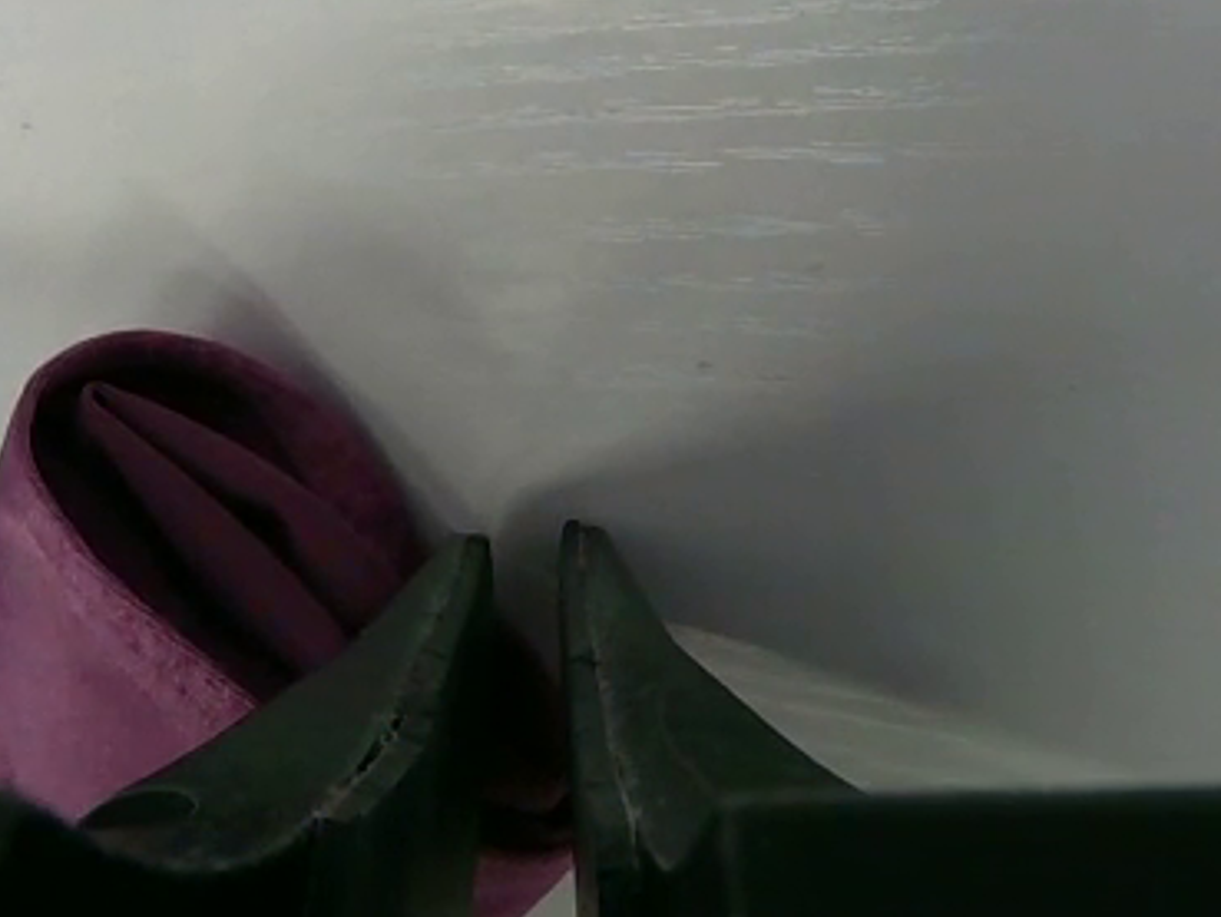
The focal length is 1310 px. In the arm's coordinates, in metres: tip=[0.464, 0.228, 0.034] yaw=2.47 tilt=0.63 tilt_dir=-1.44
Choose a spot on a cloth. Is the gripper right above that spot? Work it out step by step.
Cloth: at (193, 528)
Where the gripper would land: (529, 556)
Gap right in the image ≈ -0.029 m
Gap up in the image ≈ 0.008 m
Image right, in the arm's axes = (cos(yaw), sin(yaw)) = (cos(2.47), sin(2.47)) = (-0.783, 0.622)
Image up, in the arm's axes = (-sin(yaw), cos(yaw)) = (-0.622, -0.783)
Move = gap right × image right + gap up × image up = -0.029 × (-0.783, 0.622) + 0.008 × (-0.622, -0.783) = (0.018, -0.024) m
New position = tip + move = (0.464, 0.228) + (0.018, -0.024) = (0.482, 0.204) m
Distance to move = √(0.018² + (-0.024)²) = 0.030 m
Lined up (within 0.02 m)? 0.030 ≥ 0.02, so no
